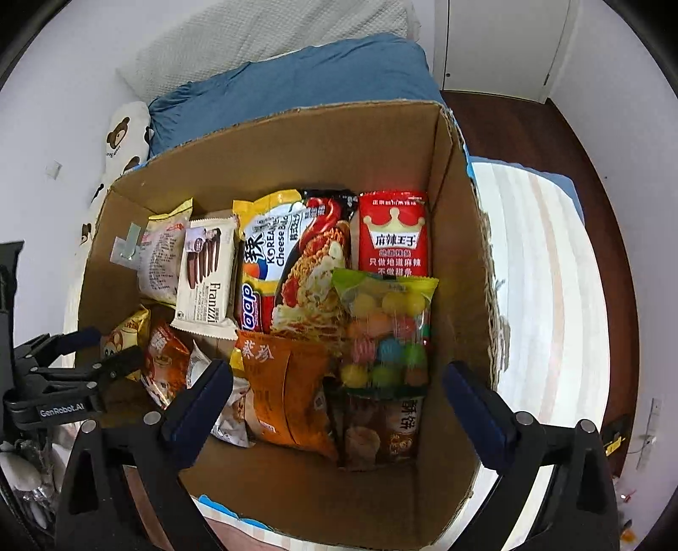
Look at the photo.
| estimated depth of pixel column 537, row 346 | 7.1 inches. |
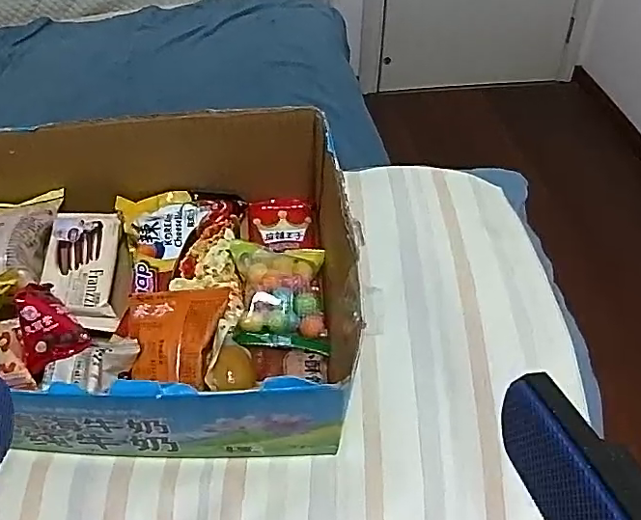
| estimated depth of pixel column 460, row 431 | 17.4 inches. |
